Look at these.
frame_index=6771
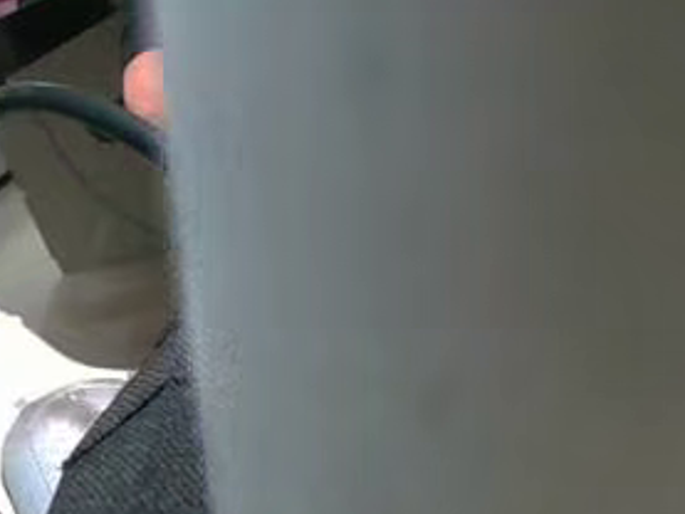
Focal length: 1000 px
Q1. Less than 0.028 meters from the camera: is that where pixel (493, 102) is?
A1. no

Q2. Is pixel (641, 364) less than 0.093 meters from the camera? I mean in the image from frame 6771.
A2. yes

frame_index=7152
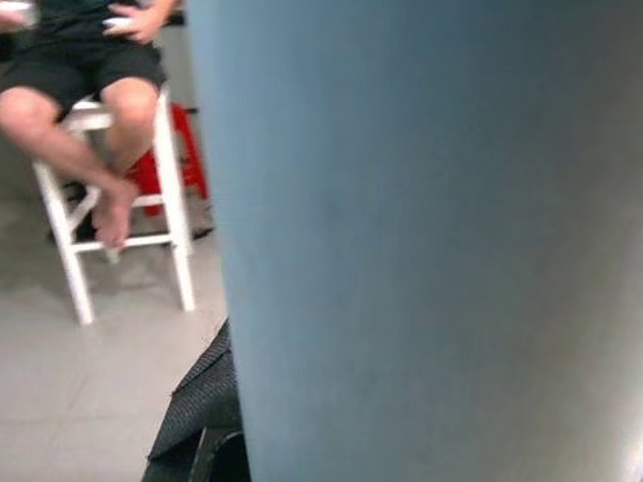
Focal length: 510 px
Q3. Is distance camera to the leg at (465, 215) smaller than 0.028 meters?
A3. no

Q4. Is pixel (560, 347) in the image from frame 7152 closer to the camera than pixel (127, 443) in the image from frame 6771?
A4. yes

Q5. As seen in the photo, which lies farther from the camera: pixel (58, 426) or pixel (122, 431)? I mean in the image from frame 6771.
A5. pixel (58, 426)

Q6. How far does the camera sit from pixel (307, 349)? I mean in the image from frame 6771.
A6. 0.058 meters

